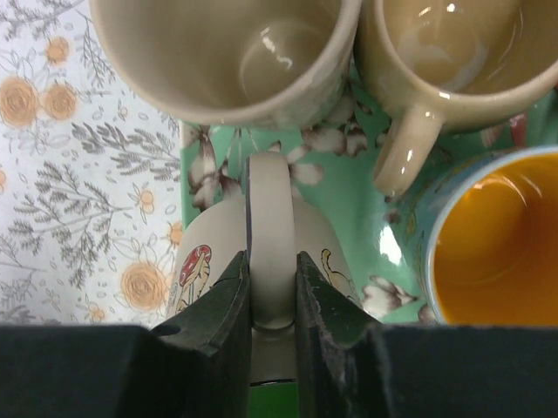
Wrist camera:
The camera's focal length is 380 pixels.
Question: Need the closer of pixel column 348, row 38 and pixel column 330, row 168 to the camera. Return JSON.
Answer: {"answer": "pixel column 348, row 38"}

Question: the depth at pixel column 122, row 178? Report lengths in millimetres. Return JSON.
Answer: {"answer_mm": 292}

Question: Depth check: is pixel column 253, row 145 in front of pixel column 236, row 239 from the camera's point of view? Return JSON.
Answer: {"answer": false}

Question: Looking at this photo, is pixel column 94, row 57 farther from the camera than pixel column 337, row 99? Return JSON.
Answer: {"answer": true}

